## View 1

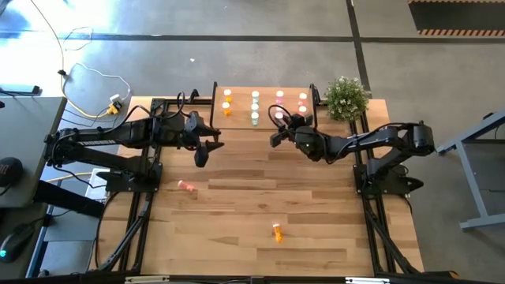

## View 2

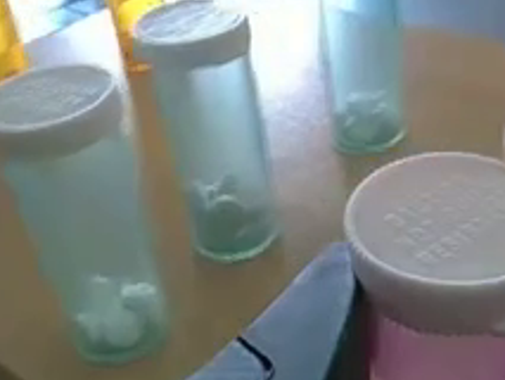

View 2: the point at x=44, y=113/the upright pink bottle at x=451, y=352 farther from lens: The point at x=44, y=113
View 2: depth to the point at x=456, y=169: 9.9 centimeters
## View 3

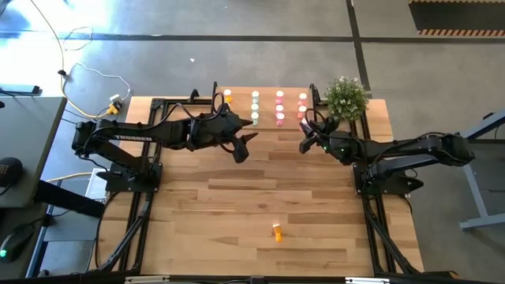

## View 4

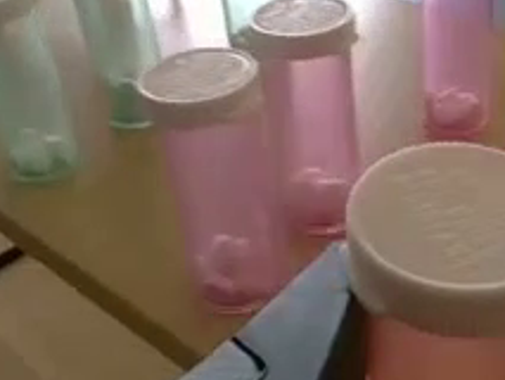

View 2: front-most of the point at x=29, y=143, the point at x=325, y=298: The point at x=325, y=298
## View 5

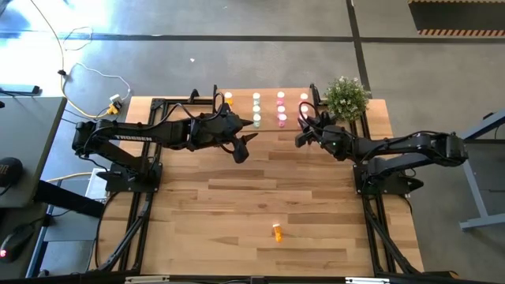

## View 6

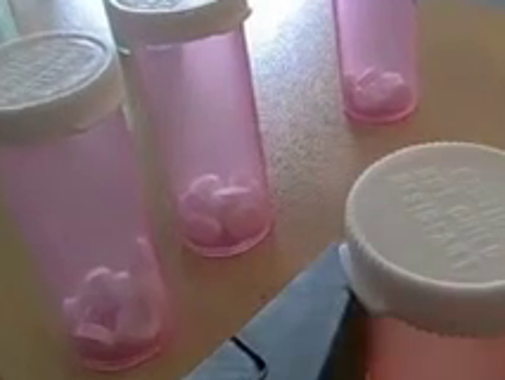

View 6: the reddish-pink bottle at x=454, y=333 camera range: 8.1 centimeters
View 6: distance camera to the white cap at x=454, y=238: 8.3 centimeters
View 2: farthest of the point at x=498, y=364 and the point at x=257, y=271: The point at x=257, y=271
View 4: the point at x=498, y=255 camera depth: 8.2 centimeters
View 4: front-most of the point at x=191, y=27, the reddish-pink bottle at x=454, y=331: The reddish-pink bottle at x=454, y=331
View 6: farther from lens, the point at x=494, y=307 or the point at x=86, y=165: The point at x=86, y=165
